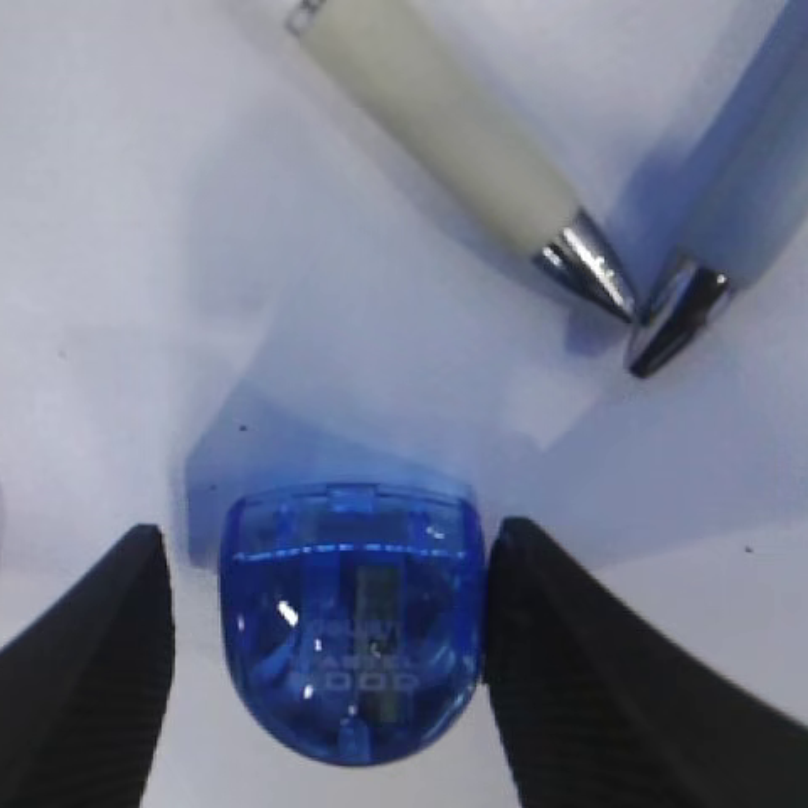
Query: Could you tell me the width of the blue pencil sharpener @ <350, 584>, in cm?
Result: Side to side, the width of the blue pencil sharpener @ <350, 584> is about 3.5 centimetres.
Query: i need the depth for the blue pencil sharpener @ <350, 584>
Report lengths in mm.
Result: From where the picture was taken, the blue pencil sharpener @ <350, 584> is about 108 millimetres away.
